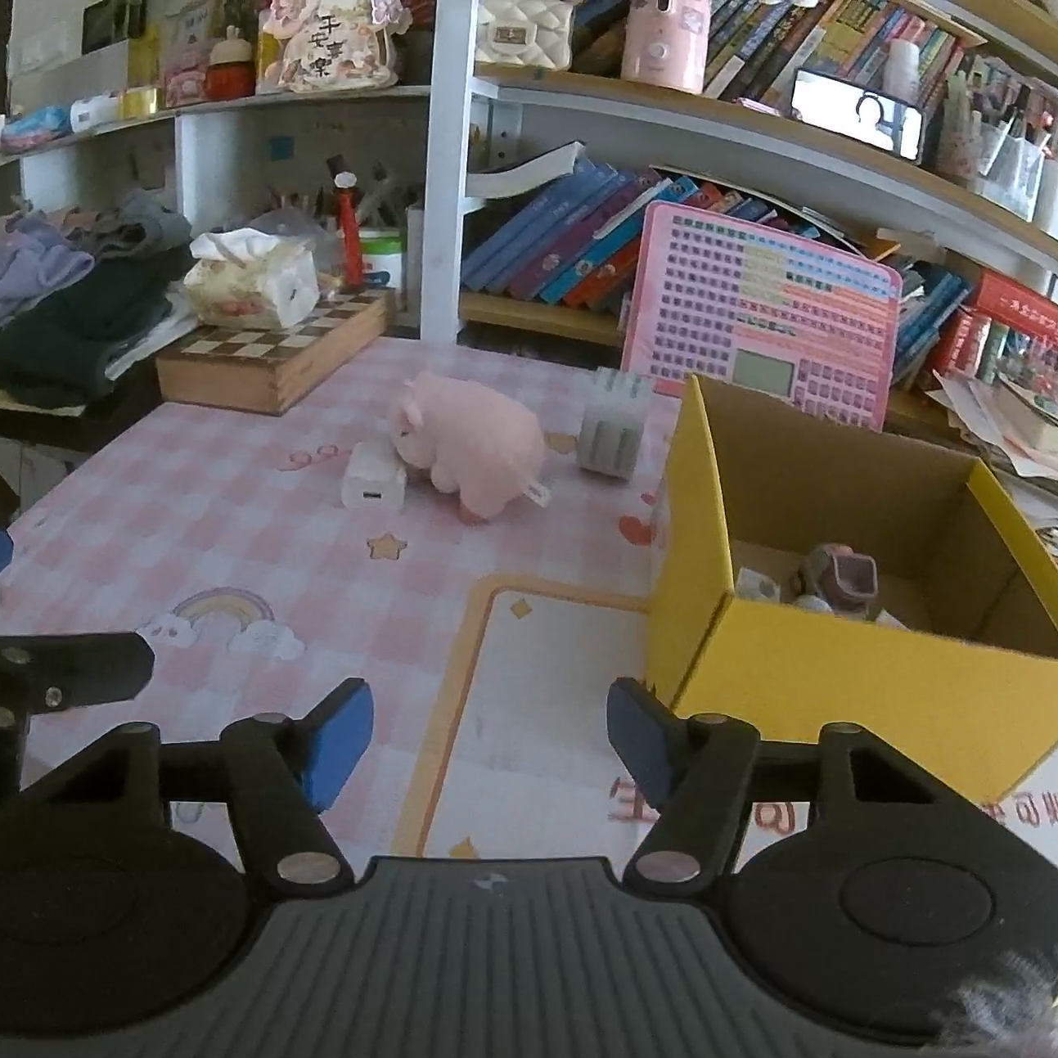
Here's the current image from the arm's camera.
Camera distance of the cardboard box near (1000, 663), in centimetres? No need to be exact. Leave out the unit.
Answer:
19
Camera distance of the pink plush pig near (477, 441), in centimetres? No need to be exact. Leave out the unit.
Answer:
39
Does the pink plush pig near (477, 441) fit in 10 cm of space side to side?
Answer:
yes
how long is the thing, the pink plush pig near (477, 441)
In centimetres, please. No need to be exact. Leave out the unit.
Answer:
11
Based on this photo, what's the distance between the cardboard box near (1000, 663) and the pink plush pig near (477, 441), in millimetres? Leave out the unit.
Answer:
324
